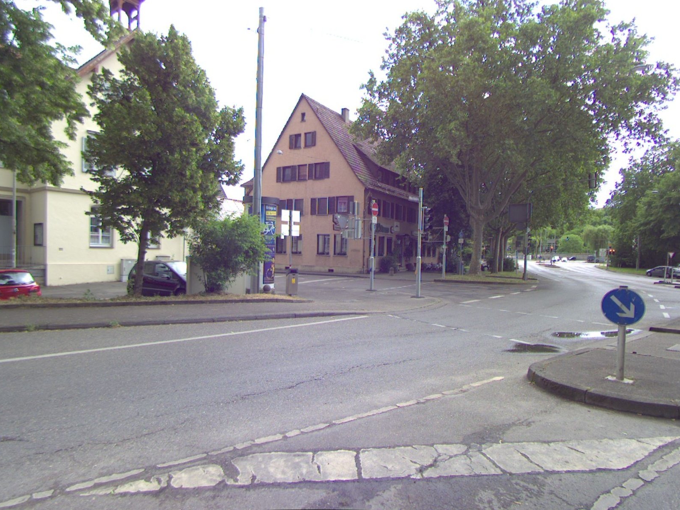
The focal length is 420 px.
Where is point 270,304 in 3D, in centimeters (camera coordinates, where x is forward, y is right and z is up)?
(1063, -181, -121)

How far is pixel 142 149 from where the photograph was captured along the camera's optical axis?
32.0ft

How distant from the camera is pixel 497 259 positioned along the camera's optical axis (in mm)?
46233

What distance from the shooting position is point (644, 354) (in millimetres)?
6174

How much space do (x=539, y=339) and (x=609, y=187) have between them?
88101 mm

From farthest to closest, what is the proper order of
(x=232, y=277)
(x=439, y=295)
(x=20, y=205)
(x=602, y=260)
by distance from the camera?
(x=602, y=260) > (x=20, y=205) > (x=439, y=295) > (x=232, y=277)

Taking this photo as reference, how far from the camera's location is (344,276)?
26.5 m

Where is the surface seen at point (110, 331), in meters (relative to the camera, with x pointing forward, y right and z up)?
(7.30, -4.12, -1.32)

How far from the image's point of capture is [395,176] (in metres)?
35.7

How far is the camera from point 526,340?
8.17 meters

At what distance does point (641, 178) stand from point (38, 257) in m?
91.6

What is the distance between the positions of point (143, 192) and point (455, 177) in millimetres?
25784

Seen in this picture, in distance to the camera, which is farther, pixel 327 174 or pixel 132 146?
pixel 327 174

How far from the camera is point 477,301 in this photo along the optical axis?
14.7m

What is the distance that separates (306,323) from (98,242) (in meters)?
17.7

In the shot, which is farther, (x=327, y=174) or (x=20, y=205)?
(x=327, y=174)

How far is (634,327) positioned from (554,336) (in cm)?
315

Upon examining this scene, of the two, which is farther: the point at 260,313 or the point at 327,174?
the point at 327,174

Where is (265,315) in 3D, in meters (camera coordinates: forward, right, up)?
(9.54, -1.72, -1.35)

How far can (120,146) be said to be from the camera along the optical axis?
9.73m

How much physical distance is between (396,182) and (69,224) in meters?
28.1

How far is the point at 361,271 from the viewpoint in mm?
31382

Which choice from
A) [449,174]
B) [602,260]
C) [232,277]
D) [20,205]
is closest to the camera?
[232,277]
